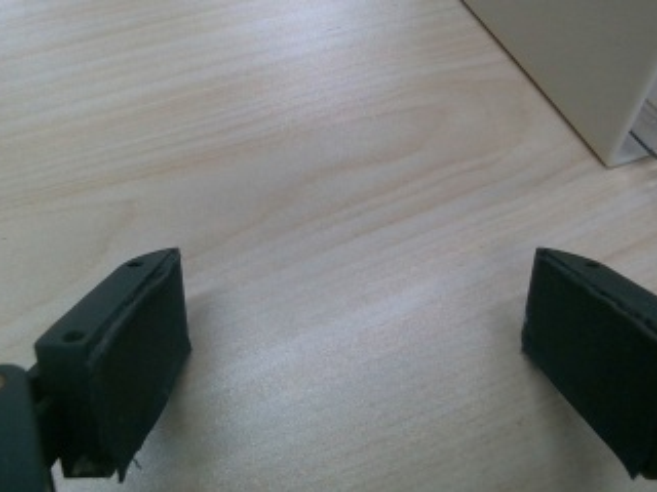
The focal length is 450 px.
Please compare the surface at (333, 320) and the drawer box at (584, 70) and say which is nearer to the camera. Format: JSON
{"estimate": "surface at (333, 320)"}
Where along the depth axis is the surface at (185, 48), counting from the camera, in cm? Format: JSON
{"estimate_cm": 14.9}
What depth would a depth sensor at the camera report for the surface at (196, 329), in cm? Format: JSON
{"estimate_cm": 10.1}
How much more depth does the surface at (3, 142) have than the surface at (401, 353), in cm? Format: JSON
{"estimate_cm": 2.6}
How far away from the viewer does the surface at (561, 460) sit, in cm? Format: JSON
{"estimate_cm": 9.1}
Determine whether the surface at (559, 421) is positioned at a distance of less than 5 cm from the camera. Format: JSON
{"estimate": false}
